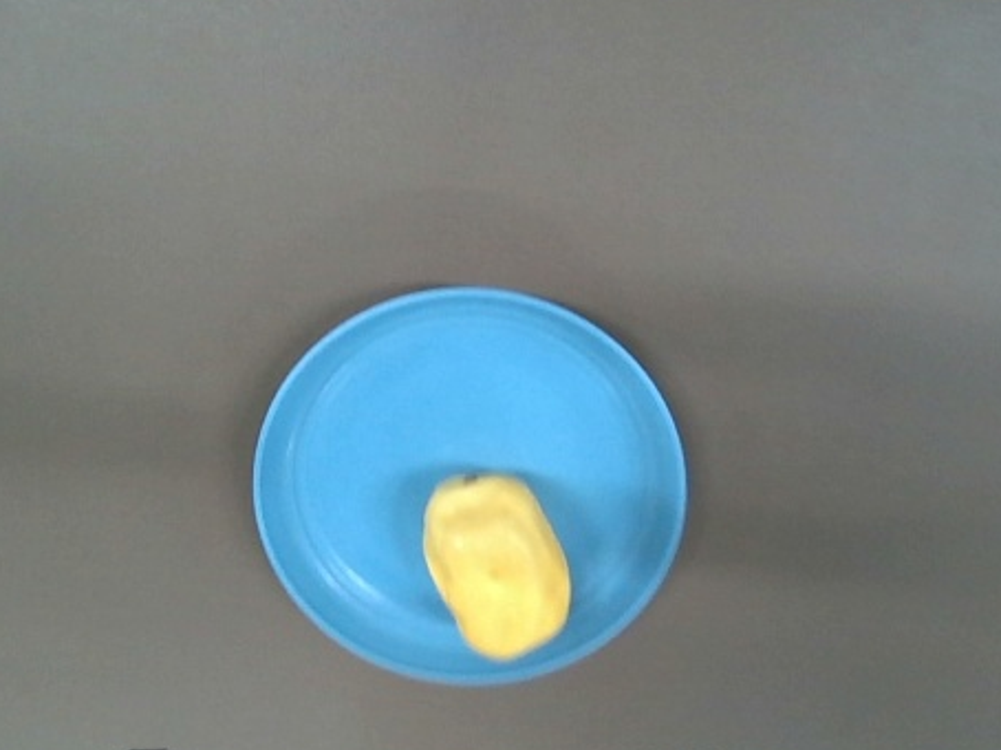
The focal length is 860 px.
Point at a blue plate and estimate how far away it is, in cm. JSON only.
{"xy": [448, 382], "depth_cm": 39.0}
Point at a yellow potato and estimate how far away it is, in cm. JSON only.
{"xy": [497, 565], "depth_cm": 37.3}
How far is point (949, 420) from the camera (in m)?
0.40
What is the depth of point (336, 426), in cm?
39.5
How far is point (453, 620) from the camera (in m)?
0.43
